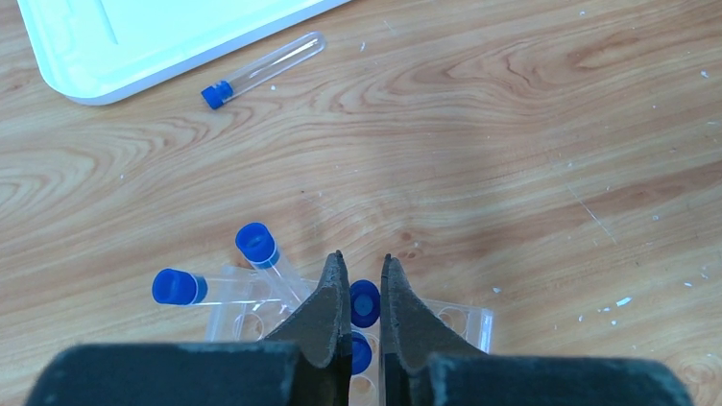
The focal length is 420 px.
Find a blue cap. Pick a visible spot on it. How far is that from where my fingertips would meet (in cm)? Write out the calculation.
Where the fingertips would meet: pixel (369, 265), depth ≈ 14.9 cm
Blue cap: pixel (178, 287), depth ≈ 14.8 cm
Forward = object depth − fingertip depth = 14.8 − 14.9 = -0.1 cm
Right of the fingertips ≈ -6.9 cm
Down from the fingertips ≈ 0.8 cm
Distance = √(forward² + right² + down²) = √((-0.1)² + (-6.9)² + 0.8²) = 6.9 cm
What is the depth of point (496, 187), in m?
0.245
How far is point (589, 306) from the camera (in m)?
0.228
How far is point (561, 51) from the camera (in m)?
0.267
